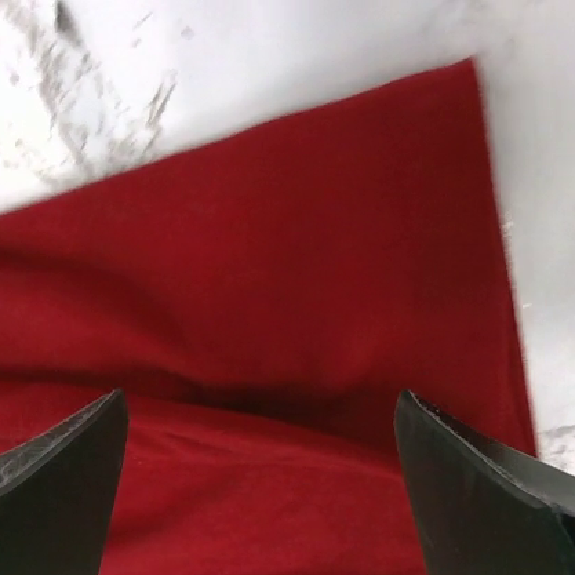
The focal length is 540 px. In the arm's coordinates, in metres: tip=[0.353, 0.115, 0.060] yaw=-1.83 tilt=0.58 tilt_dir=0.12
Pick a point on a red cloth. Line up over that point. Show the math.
Red cloth: at (291, 272)
Where the gripper would land: (289, 352)
Offset right in the image ≈ 0.000 m
Offset up in the image ≈ 0.029 m
Image right, in the arm's axes = (cos(yaw), sin(yaw)) = (cos(-1.83), sin(-1.83)) = (-0.256, -0.967)
Image up, in the arm's axes = (-sin(yaw), cos(yaw)) = (0.967, -0.256)
Move = offset right * image right + offset up * image up = 0.000 * (-0.256, -0.967) + 0.029 * (0.967, -0.256) = (0.028, -0.007) m
Goal = tip + move = (0.353, 0.115) + (0.028, -0.007) = (0.381, 0.108) m
Length of the move = sqrt(0.028^2 + (-0.007)^2) = 0.029 m
Lined up to begin with (within 0.02 m)? 0.029 >= 0.02, so no
